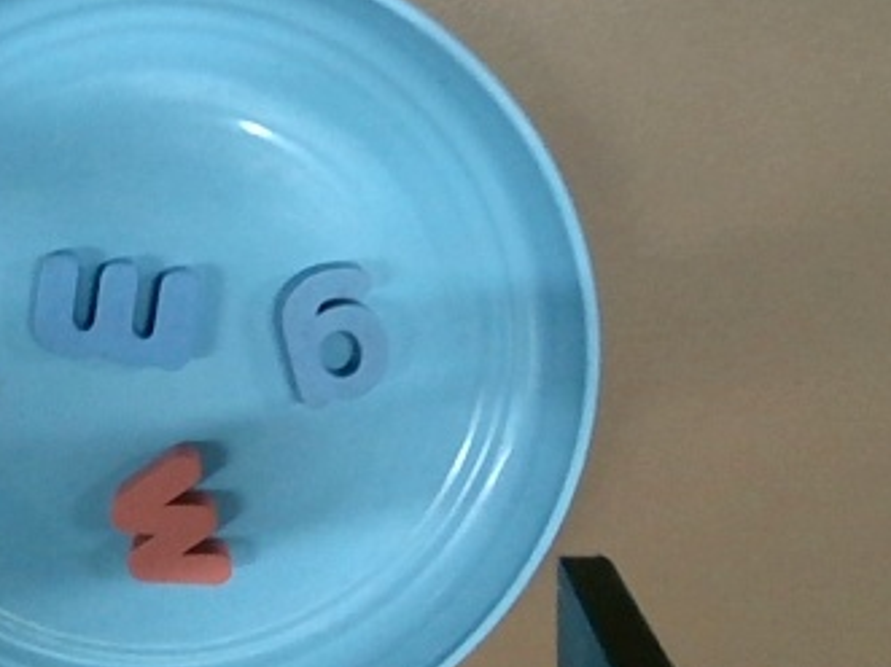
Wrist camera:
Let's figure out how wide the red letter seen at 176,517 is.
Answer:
I'd put it at 0.023 m.
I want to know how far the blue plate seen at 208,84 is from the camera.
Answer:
Roughly 0.239 m from the viewpoint.
